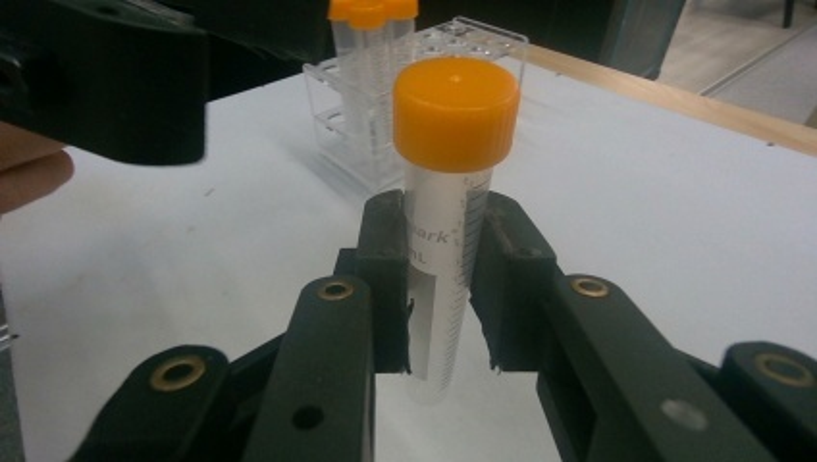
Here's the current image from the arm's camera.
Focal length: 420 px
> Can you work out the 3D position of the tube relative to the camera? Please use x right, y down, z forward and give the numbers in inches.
0.3, 0.1, 2.9
